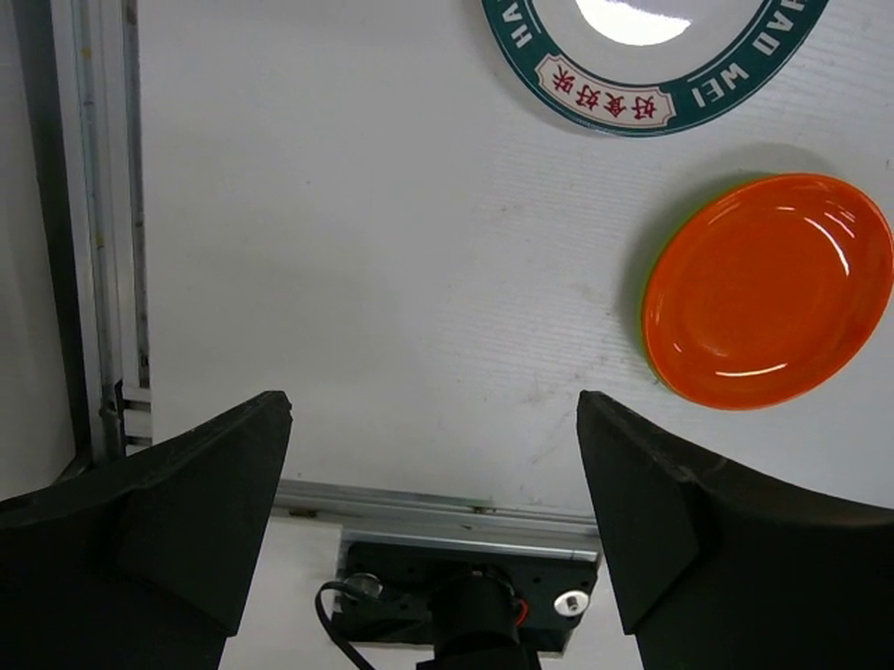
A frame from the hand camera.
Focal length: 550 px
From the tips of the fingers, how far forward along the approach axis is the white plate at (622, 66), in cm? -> Close to 20.6 centimeters.
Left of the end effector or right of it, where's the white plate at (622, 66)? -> Right!
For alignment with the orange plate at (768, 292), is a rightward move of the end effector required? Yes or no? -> yes
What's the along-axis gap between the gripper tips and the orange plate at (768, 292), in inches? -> Roughly 6.1 inches.
